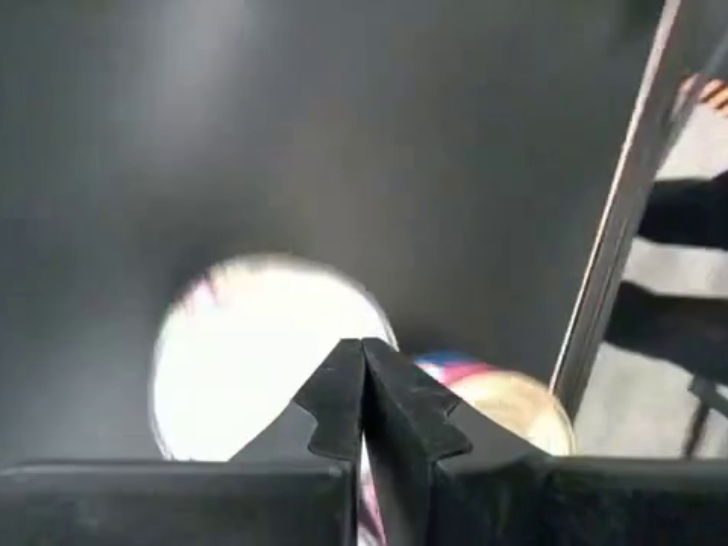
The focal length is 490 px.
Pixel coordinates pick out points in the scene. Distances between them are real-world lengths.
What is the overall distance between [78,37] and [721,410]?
1.83 m

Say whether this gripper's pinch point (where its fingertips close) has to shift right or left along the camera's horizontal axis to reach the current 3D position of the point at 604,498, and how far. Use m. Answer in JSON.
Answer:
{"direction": "right", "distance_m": 0.017}

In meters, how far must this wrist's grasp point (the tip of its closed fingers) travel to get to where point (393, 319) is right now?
0.10

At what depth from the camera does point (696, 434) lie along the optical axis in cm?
154.2

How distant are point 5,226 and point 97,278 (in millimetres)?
33

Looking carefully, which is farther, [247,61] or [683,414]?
[683,414]

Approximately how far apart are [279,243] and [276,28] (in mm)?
79

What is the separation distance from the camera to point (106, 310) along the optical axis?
16.8cm

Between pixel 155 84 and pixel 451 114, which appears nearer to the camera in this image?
pixel 155 84

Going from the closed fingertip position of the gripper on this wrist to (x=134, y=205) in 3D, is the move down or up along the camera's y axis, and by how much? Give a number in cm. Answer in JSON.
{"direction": "up", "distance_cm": 4.4}

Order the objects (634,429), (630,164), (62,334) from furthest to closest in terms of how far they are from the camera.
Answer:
1. (634,429)
2. (630,164)
3. (62,334)

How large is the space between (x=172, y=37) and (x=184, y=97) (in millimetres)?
20

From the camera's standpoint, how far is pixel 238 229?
0.598 feet

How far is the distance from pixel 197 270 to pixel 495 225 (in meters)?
0.13

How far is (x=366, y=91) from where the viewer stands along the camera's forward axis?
0.19 meters

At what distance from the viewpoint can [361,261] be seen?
20.4cm

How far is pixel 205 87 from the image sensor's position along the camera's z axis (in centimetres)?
17.1

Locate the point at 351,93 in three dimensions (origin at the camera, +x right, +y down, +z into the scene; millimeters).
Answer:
(-5, -70, 192)

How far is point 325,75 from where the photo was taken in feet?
0.61

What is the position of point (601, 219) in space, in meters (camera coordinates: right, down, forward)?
(0.114, -0.026, 0.249)

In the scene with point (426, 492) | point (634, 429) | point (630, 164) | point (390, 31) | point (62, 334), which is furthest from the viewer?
point (634, 429)

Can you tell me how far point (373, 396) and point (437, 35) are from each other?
16.8 centimetres

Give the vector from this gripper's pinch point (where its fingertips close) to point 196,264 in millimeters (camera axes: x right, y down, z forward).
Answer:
(-63, -23, 68)

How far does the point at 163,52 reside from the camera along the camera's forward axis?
0.538ft

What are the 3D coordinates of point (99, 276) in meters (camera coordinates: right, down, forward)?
(-0.094, 0.001, 0.166)

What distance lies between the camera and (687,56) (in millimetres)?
254

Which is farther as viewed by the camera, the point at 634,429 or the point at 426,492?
the point at 634,429
